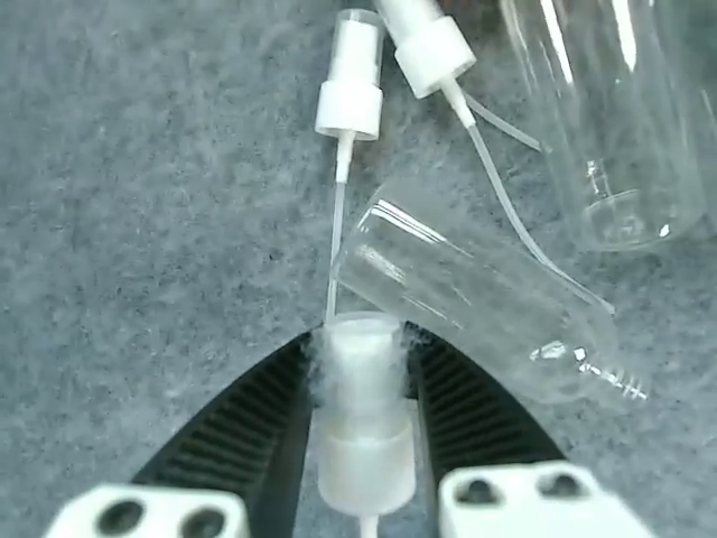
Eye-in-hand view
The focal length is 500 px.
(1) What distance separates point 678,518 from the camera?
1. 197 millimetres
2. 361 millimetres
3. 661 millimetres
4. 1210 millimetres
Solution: 1
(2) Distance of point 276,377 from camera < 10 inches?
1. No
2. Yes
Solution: 2
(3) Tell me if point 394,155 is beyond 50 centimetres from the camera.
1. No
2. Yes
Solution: 1
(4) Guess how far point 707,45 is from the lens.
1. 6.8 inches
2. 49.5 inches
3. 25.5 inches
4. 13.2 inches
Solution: 1
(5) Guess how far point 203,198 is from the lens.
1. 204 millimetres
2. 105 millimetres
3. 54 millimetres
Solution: 1
